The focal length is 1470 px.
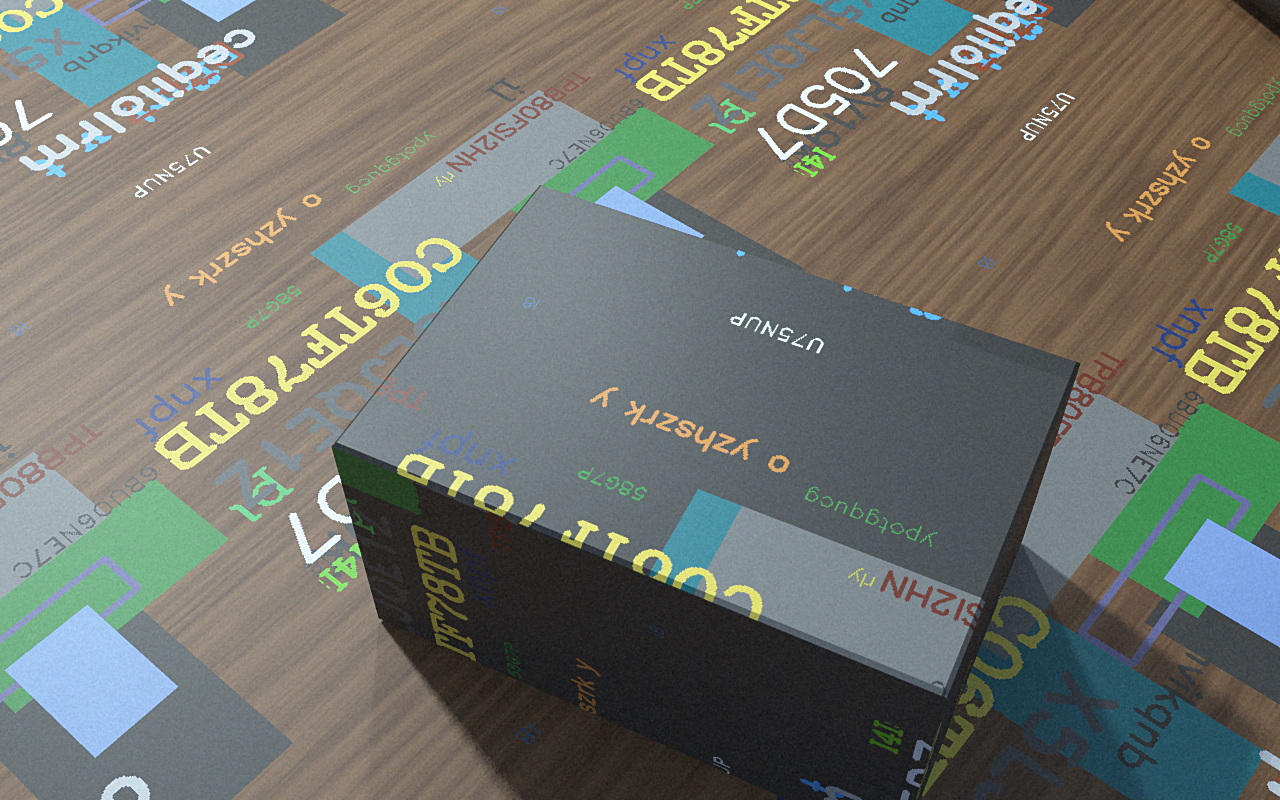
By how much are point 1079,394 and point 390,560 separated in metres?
0.168

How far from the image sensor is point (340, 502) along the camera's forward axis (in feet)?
1.083

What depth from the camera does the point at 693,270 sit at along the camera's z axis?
29.2 centimetres

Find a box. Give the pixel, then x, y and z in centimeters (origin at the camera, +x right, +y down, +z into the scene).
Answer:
(705,496), at (1.1, 1.7, 25.6)

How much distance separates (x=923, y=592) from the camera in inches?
9.56

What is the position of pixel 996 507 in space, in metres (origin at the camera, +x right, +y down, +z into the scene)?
(0.062, 0.019, 0.254)

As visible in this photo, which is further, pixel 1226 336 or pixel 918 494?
pixel 1226 336

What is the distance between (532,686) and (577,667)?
0.77 inches

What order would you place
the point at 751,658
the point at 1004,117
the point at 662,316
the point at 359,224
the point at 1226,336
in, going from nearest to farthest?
1. the point at 751,658
2. the point at 662,316
3. the point at 1226,336
4. the point at 359,224
5. the point at 1004,117

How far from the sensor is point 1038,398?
27.0 centimetres

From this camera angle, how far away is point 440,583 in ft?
0.933

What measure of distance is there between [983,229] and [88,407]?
0.228m

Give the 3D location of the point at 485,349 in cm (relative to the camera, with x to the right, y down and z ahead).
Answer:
(-2.9, -1.0, 27.9)

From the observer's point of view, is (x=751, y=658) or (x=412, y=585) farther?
(x=412, y=585)

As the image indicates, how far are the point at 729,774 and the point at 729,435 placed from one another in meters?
0.070

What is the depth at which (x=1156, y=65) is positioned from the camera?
42.9 cm

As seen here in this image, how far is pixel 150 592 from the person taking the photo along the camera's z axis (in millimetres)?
315

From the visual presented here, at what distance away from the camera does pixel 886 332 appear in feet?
0.920
